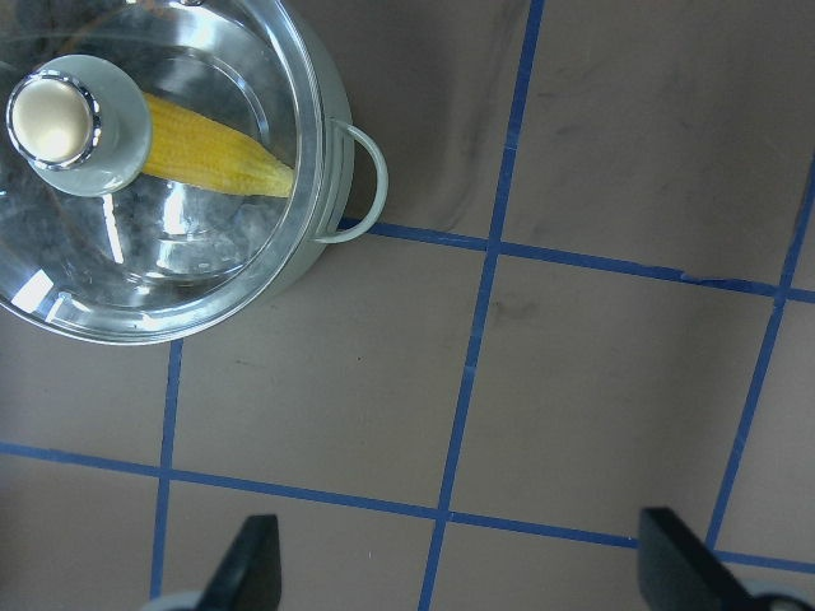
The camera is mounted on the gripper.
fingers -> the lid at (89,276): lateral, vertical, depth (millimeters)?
left by 220 mm, up by 56 mm, forward by 227 mm
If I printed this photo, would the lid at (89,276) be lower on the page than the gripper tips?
no
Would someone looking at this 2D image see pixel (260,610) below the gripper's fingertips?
yes
